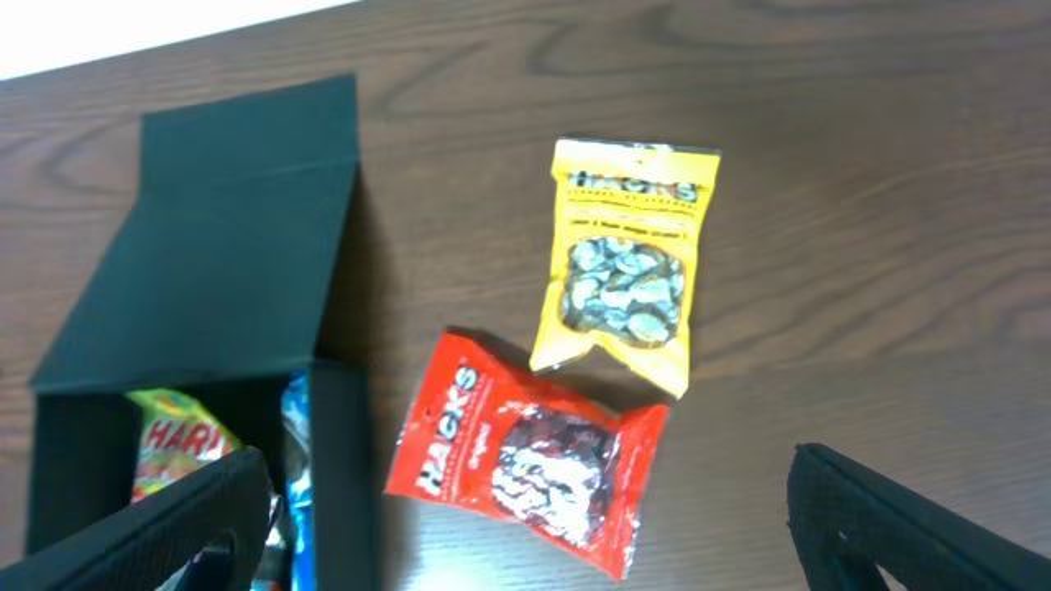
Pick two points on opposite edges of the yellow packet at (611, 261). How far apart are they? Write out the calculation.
Physical span ≈ 9.5 cm
Edges: (553, 253), (694, 273)
Apparent span = √((694 - 553)² + (273 - 253)²) = 142 px
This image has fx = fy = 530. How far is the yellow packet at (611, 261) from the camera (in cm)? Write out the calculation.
Depth = focal length · physical span / apparent span = 530 · 9.5 / 142 = 35.5 cm
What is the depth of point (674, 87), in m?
0.40
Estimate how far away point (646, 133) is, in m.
0.40
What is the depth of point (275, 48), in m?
0.46
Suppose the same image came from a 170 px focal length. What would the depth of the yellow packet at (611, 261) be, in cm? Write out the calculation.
Depth = focal length · physical span / apparent span = 170 · 9.5 / 142 = 11.4 cm
